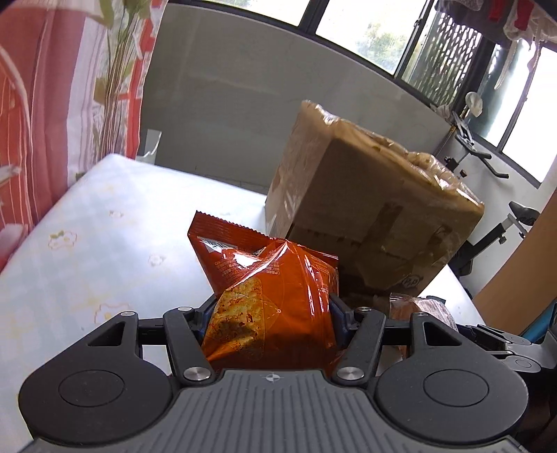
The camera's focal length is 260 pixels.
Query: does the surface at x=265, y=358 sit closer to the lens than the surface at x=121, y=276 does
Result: yes
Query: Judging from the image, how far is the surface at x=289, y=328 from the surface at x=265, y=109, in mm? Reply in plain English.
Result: 1462 millimeters or so.
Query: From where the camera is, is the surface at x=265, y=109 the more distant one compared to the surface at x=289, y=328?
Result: yes
